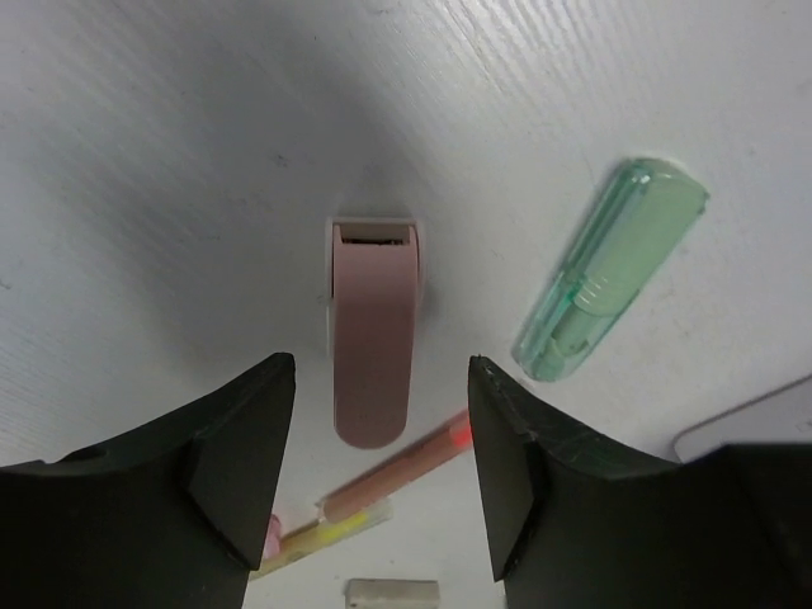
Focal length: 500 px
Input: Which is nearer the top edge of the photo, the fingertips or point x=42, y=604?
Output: The fingertips are closer to the top edge than point x=42, y=604.
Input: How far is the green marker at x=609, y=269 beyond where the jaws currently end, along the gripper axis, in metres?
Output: 0.026 metres in the pointing direction.
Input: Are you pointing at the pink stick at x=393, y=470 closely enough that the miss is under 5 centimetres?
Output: nope
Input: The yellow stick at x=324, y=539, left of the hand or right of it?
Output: My answer: left.
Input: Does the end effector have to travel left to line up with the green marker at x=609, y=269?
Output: nope
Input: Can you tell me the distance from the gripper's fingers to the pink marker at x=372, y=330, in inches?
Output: roughly 0.8 inches
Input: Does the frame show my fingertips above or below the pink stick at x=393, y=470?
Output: In the frame, the fingertips are above the pink stick at x=393, y=470.
